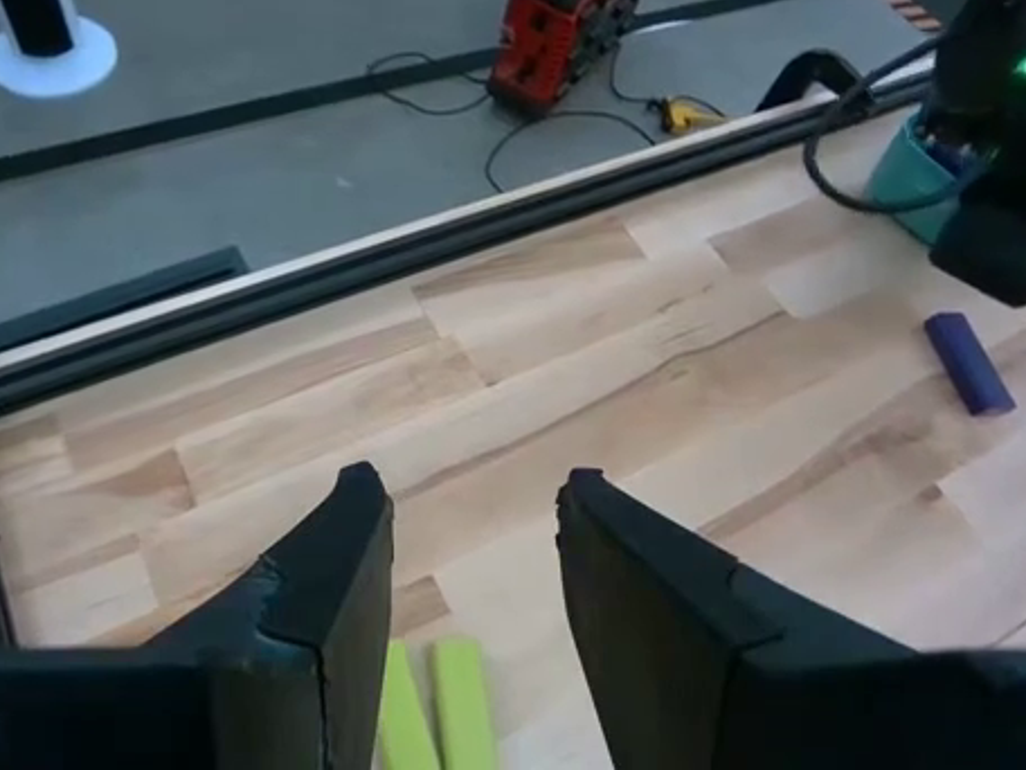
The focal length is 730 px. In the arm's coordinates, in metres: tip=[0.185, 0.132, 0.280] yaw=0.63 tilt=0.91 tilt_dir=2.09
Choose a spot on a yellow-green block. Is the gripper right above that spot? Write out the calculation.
Yellow-green block: at (457, 660)
Where the gripper would land: (356, 723)
Gap right in the image ≈ 0.049 m
Gap up in the image ≈ 0.028 m
Image right, in the arm's axes = (cos(yaw), sin(yaw)) = (cos(0.63), sin(0.63)) = (0.808, 0.589)
Image up, in the arm's axes = (-sin(yaw), cos(yaw)) = (-0.589, 0.808)
Move = gap right × image right + gap up × image up = 0.049 × (0.808, 0.589) + 0.028 × (-0.589, 0.808) = (0.023, 0.051) m
New position = tip + move = (0.185, 0.132) + (0.023, 0.051) = (0.208, 0.183) m
Distance to move = √(0.023² + 0.051²) = 0.056 m
Lined up (within 0.02 m)? 0.056 ≥ 0.02, so no
